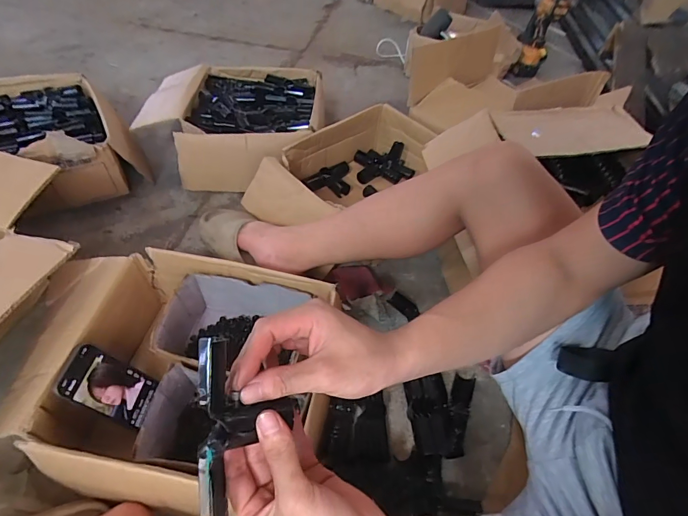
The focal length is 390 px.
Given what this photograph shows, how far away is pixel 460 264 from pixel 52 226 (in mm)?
812

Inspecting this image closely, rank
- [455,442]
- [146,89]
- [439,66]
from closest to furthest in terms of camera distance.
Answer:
1. [455,442]
2. [439,66]
3. [146,89]

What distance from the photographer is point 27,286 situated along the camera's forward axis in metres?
0.519

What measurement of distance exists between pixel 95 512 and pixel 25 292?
0.292 meters

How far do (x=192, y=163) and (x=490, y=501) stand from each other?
2.754 ft

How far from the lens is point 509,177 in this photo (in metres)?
0.520

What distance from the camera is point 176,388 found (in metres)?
0.547

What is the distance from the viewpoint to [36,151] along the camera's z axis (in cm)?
73.0

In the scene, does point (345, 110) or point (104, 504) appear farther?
point (345, 110)

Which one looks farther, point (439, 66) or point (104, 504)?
point (439, 66)

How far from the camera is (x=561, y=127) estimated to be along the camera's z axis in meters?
0.704

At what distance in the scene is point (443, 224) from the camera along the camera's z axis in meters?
0.595

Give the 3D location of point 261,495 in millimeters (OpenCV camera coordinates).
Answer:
(-62, 180, 295)

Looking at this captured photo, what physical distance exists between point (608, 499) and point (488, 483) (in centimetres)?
21.2

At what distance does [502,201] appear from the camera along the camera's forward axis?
52.4 cm

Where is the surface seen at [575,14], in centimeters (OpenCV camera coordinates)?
(108.7, -114.0, 182.8)

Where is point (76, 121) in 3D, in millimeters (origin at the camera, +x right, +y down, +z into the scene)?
(-608, -310, 886)

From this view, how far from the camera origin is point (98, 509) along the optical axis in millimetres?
472

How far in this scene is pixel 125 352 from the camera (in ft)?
1.900

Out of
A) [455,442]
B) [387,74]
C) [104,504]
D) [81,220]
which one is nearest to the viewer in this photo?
[104,504]

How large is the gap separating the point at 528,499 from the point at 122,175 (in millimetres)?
944

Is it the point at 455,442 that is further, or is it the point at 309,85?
the point at 309,85

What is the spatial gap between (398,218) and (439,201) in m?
0.068
